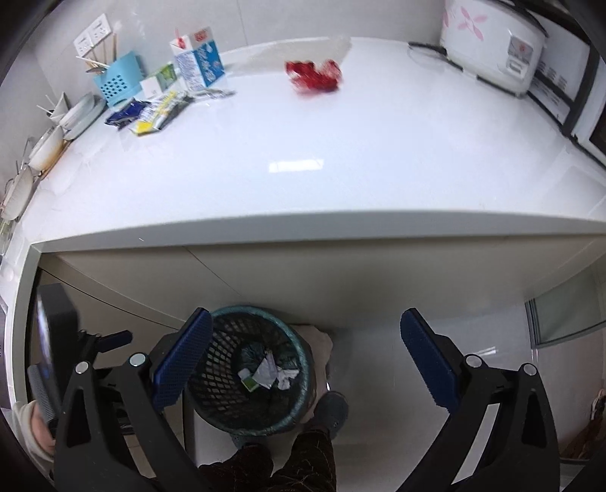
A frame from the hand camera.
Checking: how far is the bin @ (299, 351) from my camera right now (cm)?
40.5 centimeters
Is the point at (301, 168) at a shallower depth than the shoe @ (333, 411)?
yes
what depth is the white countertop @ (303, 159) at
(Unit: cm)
17.7 centimeters
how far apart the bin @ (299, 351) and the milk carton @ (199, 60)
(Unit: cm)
53.4 centimeters
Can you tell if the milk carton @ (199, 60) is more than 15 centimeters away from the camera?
yes
